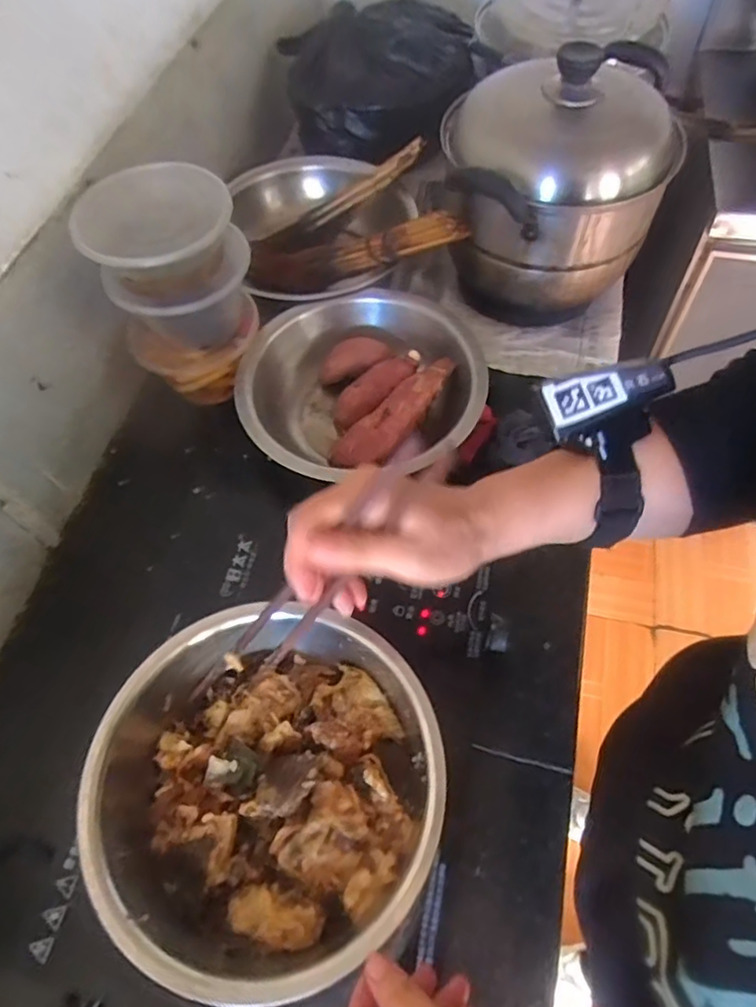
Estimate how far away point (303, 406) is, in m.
0.63
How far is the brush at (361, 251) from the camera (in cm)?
74.9
